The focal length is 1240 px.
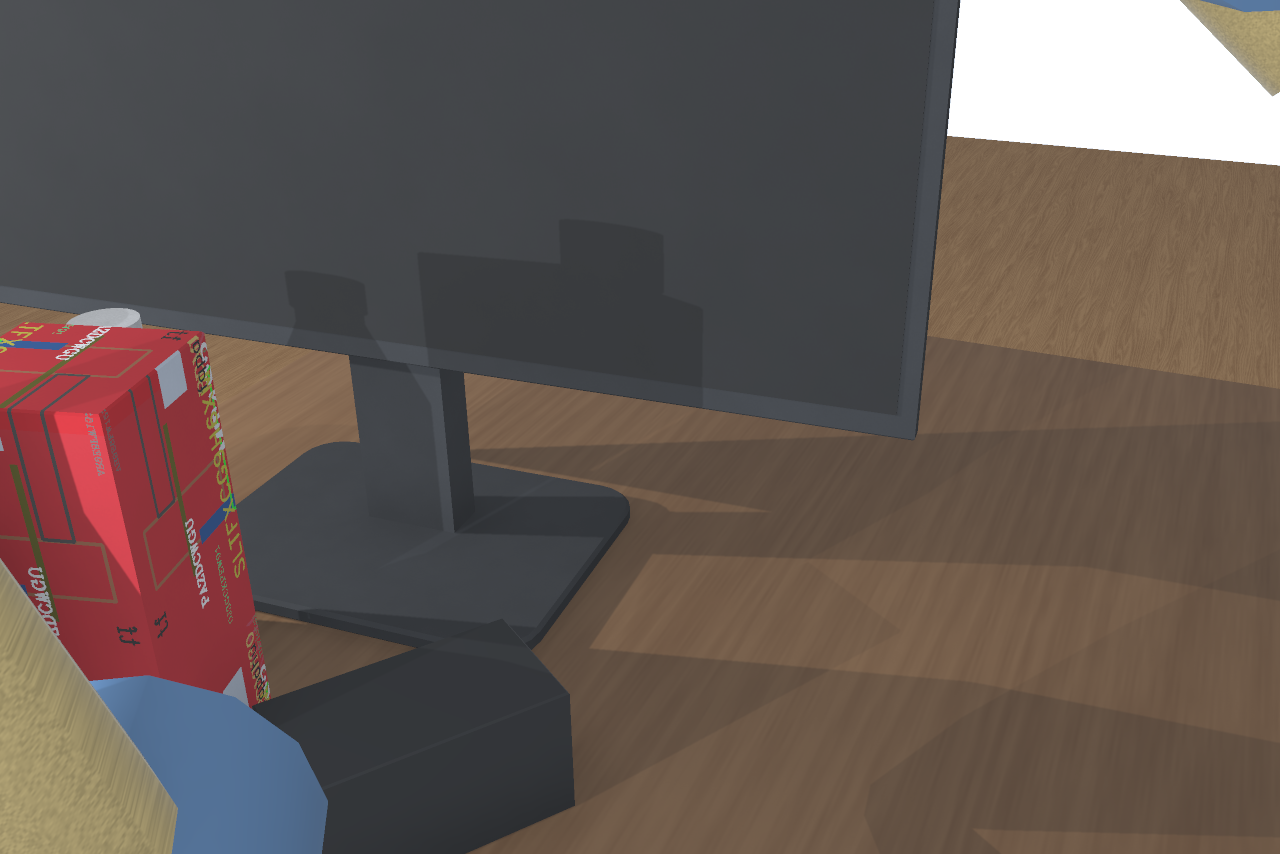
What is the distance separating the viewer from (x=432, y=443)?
0.67 metres

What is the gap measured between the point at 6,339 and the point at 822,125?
325 mm

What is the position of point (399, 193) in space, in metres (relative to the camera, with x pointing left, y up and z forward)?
(0.116, 0.113, 0.600)

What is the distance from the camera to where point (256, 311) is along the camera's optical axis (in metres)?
0.66

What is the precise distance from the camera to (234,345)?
292.0cm

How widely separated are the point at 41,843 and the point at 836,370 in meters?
0.40

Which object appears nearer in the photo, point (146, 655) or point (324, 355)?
point (146, 655)

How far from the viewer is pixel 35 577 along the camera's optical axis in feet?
1.40

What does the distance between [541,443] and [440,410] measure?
0.16m

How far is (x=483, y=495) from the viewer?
73.2cm

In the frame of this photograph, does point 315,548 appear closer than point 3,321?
Yes

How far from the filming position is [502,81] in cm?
55.6

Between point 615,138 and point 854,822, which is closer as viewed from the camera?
point 854,822

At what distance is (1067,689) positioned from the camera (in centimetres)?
58.2

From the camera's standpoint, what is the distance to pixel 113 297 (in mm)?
696

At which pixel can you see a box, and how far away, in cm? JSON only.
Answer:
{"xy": [435, 745], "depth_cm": 46.5}

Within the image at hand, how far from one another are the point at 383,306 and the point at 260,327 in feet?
0.27

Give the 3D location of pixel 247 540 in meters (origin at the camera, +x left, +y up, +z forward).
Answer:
(0.218, -0.063, 0.690)
